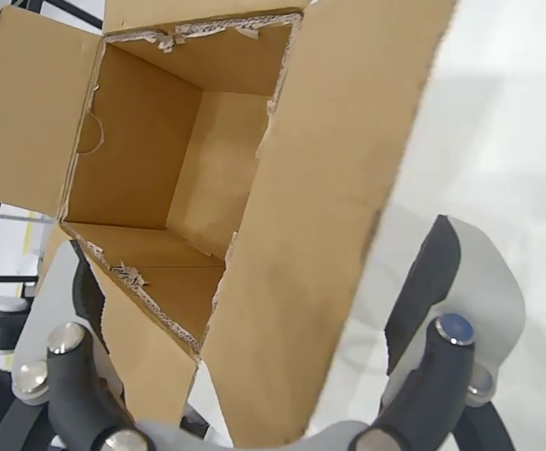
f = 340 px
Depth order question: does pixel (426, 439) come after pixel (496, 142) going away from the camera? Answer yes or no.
No
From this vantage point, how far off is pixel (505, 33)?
266 mm
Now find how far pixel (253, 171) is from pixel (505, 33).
284 mm
